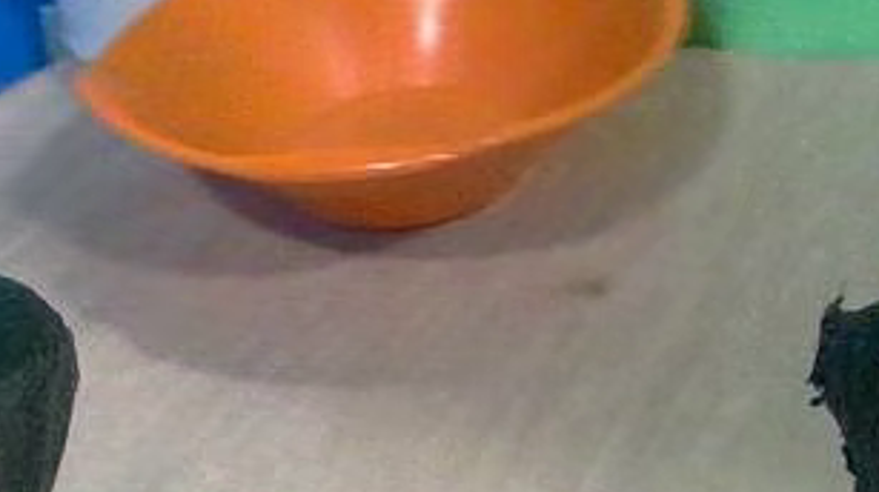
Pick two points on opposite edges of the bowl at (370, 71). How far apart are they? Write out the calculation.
True size ≈ 17.8 cm
Edges: (81, 71), (651, 71)
Size in the image = 651 - 81 = 570 px
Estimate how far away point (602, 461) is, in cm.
27.9
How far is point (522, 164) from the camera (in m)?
0.336
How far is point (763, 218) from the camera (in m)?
0.349
